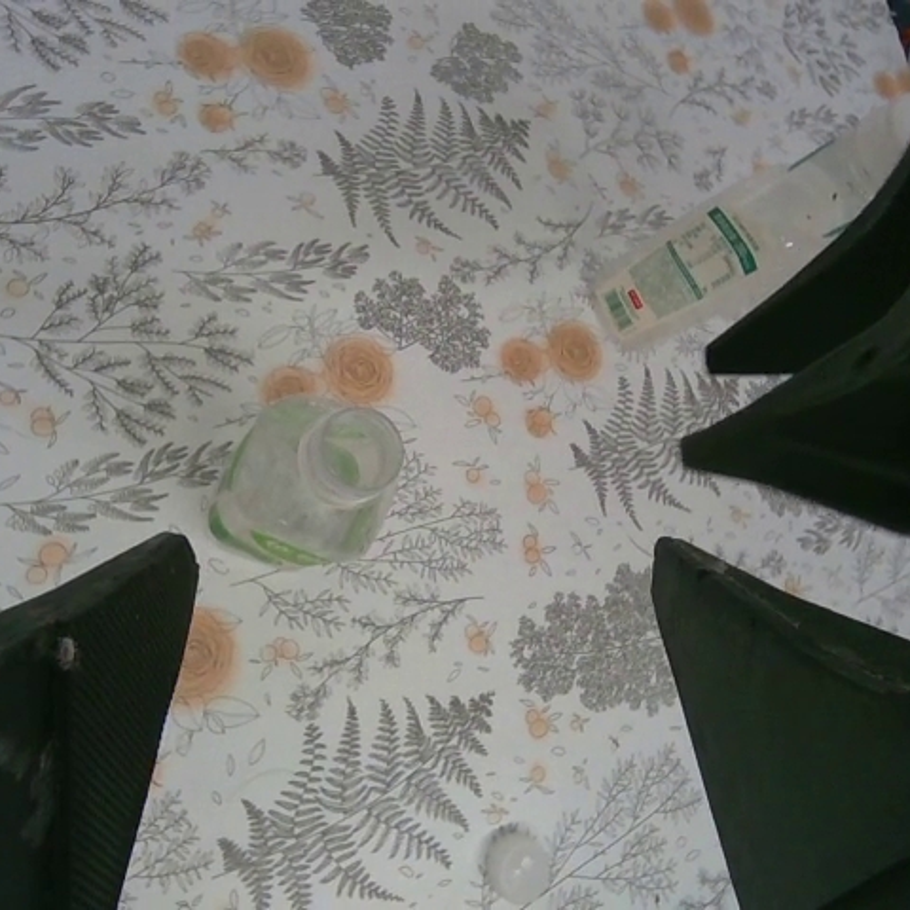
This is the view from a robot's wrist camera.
<question>Find the depth of the white cap @ [516, 861]. Use inches. Leave out the unit.</question>
<answer>15.5</answer>
<question>Is the labelled bottle @ [738, 247] less than 8.6 inches from the gripper's fingertips? Reply YES or NO.</question>
<answer>NO.</answer>
<question>You're trying to reach the white cap @ [516, 861]. Move left or right?</question>
<answer>right</answer>
